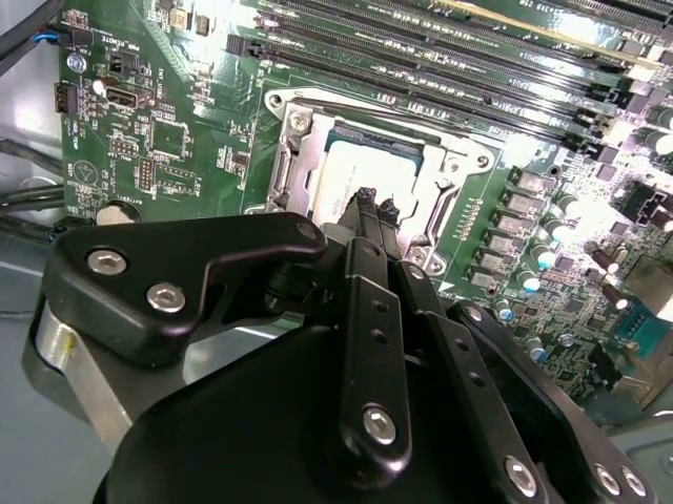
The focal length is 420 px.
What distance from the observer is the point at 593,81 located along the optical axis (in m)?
0.163

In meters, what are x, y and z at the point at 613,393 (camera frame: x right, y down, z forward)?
(0.139, 0.071, 0.205)

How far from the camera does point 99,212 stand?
0.205 meters

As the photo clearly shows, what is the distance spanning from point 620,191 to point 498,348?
0.412 feet

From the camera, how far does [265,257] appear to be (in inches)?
3.86

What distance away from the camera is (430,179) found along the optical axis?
0.182 metres

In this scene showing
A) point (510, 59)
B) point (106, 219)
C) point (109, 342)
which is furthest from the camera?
point (106, 219)

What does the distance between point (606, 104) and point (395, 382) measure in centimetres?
15.2

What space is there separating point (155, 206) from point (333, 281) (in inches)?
5.33

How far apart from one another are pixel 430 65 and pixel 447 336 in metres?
0.119

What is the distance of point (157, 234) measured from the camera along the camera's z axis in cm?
8.5

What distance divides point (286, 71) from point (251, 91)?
0.018m

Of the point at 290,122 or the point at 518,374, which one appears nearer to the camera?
the point at 518,374

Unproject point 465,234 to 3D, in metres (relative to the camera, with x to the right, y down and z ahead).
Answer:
(0.062, -0.007, 0.200)

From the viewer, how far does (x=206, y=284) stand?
81 millimetres

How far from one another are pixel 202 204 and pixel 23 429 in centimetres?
11.4

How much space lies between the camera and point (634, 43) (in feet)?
0.516

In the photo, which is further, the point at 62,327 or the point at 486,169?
the point at 486,169

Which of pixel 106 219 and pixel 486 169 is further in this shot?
pixel 106 219

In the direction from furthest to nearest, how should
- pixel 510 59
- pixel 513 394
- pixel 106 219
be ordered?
pixel 106 219 → pixel 510 59 → pixel 513 394

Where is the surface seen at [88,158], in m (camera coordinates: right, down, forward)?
(-0.118, -0.044, 0.199)

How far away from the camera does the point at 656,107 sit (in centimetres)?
16.9

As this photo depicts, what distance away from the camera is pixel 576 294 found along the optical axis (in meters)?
0.209
